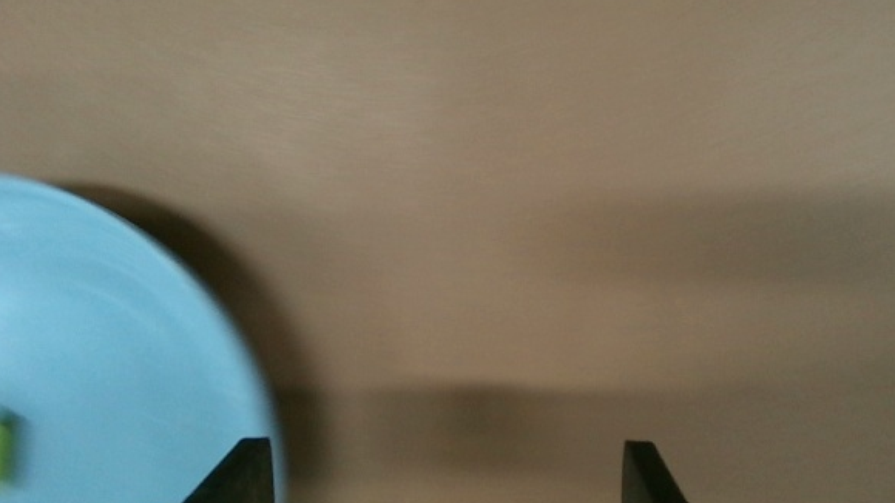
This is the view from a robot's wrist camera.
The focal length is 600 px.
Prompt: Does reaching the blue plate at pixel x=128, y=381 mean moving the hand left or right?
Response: Left.

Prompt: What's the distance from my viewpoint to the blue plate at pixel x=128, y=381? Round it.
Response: 0.23 meters.

